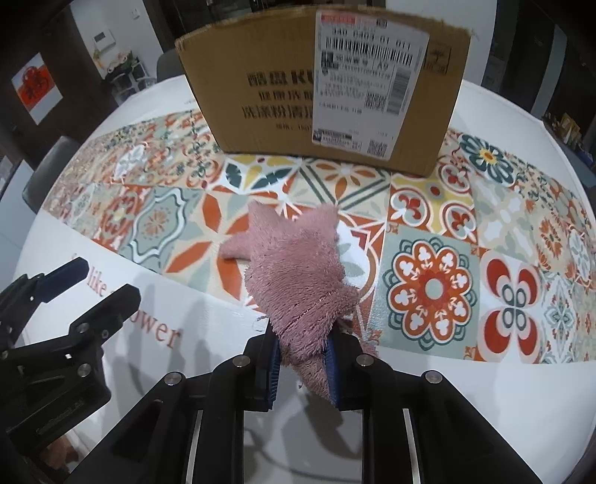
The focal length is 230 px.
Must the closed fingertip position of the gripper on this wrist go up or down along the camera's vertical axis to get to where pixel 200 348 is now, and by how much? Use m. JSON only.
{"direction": "down", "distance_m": 0.033}

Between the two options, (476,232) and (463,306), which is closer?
(463,306)

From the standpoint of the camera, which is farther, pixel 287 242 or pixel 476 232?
pixel 476 232

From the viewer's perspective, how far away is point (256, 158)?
230 mm

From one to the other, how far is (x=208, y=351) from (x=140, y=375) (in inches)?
3.12

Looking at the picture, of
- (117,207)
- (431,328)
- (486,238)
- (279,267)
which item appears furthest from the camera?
(117,207)

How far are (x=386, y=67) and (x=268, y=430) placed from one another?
0.849 ft

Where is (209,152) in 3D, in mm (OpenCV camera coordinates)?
(-114, -131, 250)

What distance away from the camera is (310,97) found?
5.90 inches

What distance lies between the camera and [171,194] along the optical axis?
0.23 m

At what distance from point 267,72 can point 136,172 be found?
262 millimetres

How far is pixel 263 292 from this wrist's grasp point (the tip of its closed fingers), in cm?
3.5

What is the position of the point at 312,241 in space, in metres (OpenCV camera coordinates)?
(0.006, -0.008, 0.128)

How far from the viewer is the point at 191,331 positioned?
15.9cm

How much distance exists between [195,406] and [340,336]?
6.4 cm

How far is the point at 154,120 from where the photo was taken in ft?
1.14

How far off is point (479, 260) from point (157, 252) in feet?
0.97

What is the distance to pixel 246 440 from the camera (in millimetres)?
120

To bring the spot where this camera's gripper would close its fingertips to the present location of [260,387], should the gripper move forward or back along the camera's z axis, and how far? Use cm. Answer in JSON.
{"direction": "back", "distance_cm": 6.2}

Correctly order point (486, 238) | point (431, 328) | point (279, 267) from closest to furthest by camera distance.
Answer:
point (279, 267) < point (431, 328) < point (486, 238)

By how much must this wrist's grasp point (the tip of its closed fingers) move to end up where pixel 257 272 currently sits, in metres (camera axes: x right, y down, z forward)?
(-0.023, -0.028, -0.015)

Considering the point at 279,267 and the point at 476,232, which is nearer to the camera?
the point at 279,267

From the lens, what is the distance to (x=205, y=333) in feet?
0.52

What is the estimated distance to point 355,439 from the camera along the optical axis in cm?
11.4

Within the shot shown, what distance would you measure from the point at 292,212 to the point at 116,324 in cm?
15.7

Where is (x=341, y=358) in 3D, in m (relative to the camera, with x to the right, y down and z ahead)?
(0.015, 0.037, 0.078)

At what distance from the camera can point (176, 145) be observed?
275 millimetres
